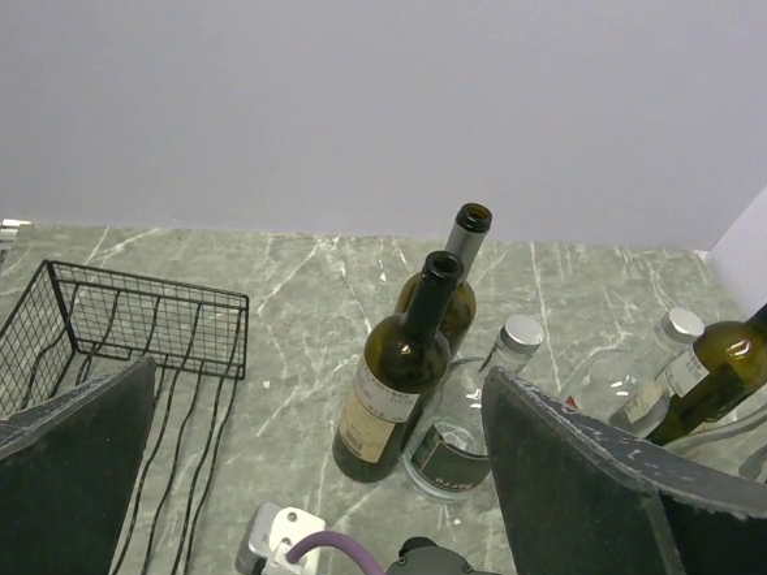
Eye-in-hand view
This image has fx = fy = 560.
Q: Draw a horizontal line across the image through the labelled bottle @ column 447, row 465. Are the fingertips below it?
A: No.
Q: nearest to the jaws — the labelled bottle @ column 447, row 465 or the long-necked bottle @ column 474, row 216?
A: That would be the long-necked bottle.
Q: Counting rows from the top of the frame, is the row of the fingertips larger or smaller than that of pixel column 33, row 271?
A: The row number is larger for the fingertips.
